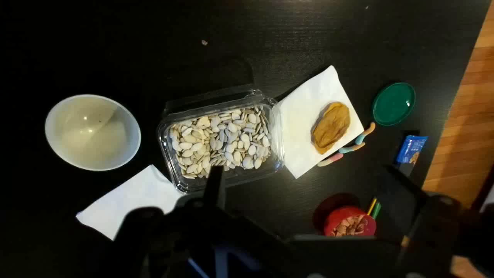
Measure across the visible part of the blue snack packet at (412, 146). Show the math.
Real size ~ 6.3 cm
Edge pixels: (405, 162), (417, 136)
Size in the image = sqrt((417 - 405)**2 + (162 - 136)**2) = 29 px
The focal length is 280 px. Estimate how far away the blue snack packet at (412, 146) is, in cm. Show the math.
Depth = focal length * real size / size in the image = 280 * 6.3 / 29 = 60.8 cm
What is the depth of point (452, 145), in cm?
189.3
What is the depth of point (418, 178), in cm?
67.3
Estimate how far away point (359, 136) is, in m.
0.564
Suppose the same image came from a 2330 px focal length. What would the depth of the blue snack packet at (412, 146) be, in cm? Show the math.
Depth = focal length * real size / size in the image = 2330 * 6.3 / 29 = 506.2 cm
